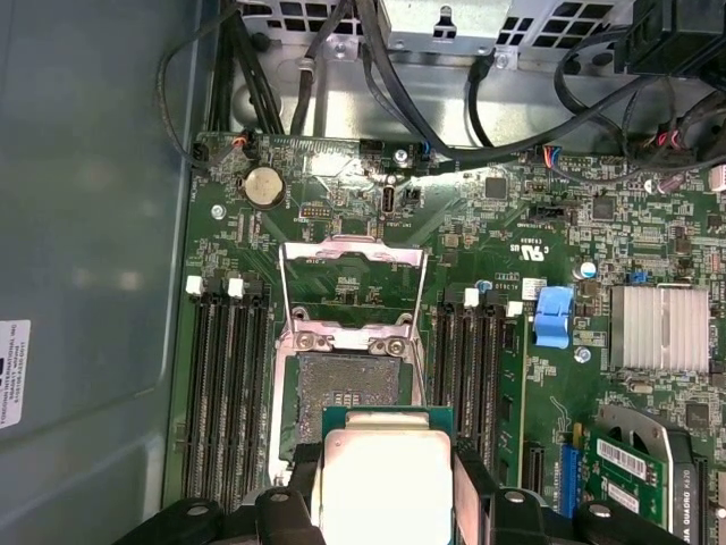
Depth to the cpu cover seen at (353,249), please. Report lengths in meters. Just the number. 0.229
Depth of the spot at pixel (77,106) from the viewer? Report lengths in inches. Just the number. 5.7
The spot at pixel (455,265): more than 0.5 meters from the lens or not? no
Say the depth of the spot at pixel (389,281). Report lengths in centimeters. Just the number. 23.5
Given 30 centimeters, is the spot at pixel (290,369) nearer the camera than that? yes
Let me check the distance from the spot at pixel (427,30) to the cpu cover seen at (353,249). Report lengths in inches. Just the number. 4.1
